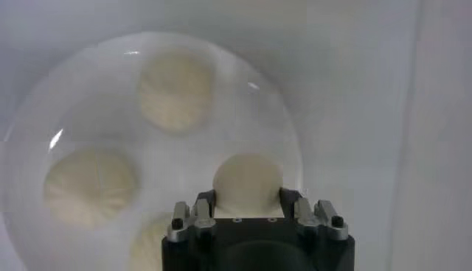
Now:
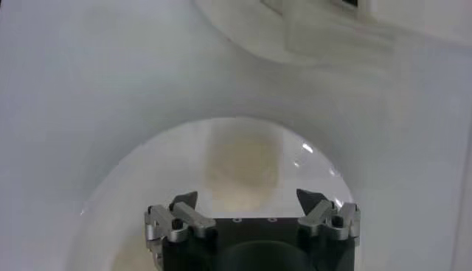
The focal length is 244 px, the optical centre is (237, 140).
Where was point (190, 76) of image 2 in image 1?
out of view
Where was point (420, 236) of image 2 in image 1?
[363, 158]
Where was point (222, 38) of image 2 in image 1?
out of view
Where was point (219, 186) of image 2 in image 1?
[154, 106]
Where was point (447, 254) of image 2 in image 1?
[389, 174]
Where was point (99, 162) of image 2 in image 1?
[31, 84]
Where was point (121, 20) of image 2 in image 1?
out of view
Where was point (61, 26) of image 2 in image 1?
out of view
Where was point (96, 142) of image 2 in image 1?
[25, 64]
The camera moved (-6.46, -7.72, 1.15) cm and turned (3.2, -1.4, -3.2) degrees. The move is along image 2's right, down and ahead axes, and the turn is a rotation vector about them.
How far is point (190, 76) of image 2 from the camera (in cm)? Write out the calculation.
In image 1: out of view, so can't triangulate
Estimated depth: about 26.3 cm
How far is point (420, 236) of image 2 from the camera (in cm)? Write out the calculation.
In image 1: (363, 158)
Lens distortion: small
With the camera's turn undone = (363, 158) rotated by (-3.2, 1.4, 3.2) degrees = (370, 179)
Parallax in y = 179 - 236 = -57 px
Pixels from centre = 179 - 140 = 39 px
Depth = (focal length * move down - pixels from centre * move ahead) / parallax = (244 * (-7.72) - 39 * 1.15) / (-57) = (-1883.68 - 44.85) / (-57) = -1928.53 / (-57) = 33.8 cm
